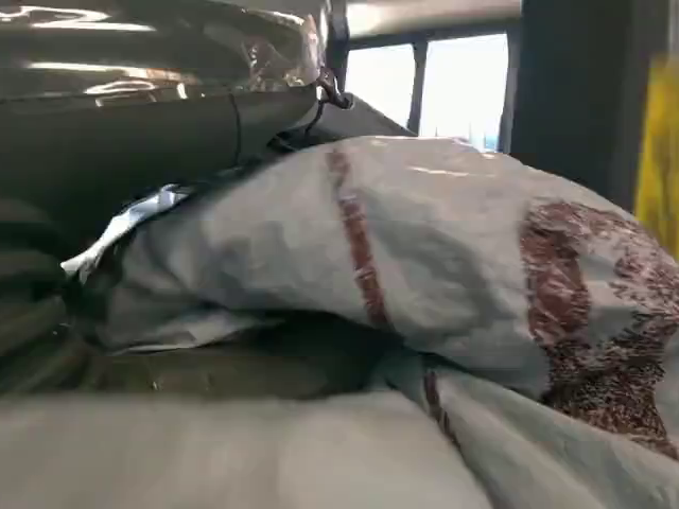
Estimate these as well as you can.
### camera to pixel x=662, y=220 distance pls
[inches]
7.0 inches

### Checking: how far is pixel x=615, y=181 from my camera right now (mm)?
188 millimeters

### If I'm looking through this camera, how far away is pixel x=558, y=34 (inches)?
8.0 inches

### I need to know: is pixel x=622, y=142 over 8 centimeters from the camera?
Yes

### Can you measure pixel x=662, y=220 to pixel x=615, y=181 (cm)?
2.5 centimeters

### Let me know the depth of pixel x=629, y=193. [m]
0.185 meters

